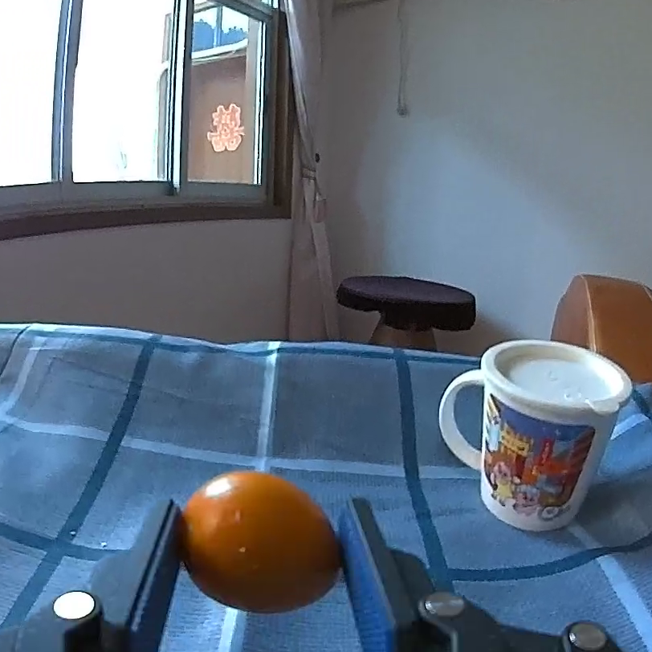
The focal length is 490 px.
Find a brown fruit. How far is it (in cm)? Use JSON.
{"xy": [259, 545], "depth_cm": 10.2}
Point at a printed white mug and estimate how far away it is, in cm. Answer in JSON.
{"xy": [553, 400], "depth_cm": 22.5}
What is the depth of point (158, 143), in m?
1.732
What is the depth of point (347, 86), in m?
2.239
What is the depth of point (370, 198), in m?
2.390
